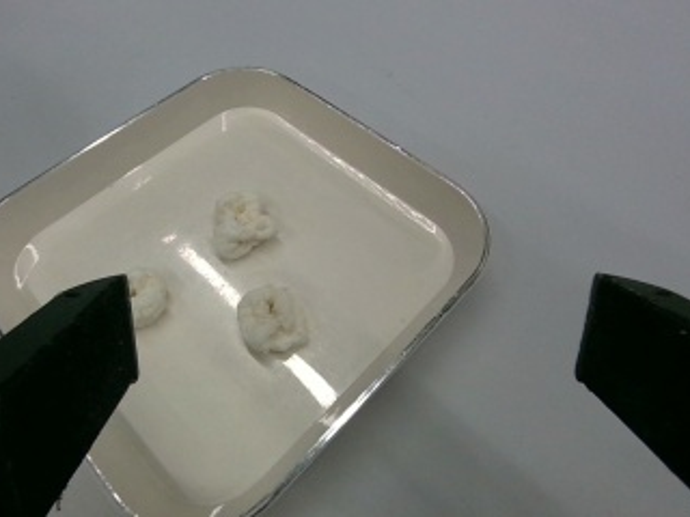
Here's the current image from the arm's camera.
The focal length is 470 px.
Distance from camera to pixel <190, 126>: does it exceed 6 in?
yes
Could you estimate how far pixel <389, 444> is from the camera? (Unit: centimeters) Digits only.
14.7
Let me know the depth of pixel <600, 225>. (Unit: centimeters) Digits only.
19.5
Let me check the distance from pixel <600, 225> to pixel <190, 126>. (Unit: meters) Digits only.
0.182
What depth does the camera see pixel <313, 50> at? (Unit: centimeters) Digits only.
25.3
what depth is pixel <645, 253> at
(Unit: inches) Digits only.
7.4
